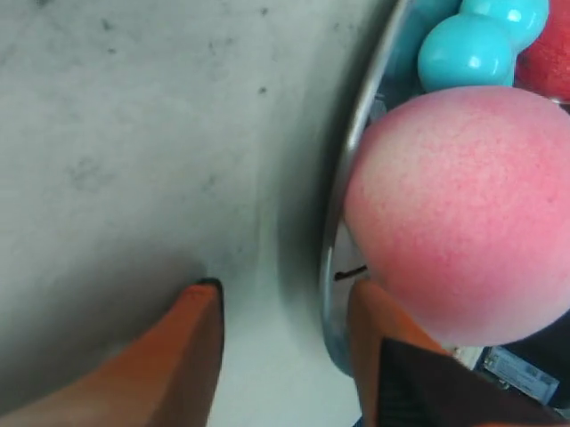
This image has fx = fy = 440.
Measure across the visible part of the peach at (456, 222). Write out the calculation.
Real size ≈ 7.2 cm
Edges: (456, 88), (456, 345)
Apparent size = 345 − 88 = 257 px
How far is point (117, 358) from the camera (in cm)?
7.7
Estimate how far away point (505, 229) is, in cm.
10.5
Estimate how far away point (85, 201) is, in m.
0.086
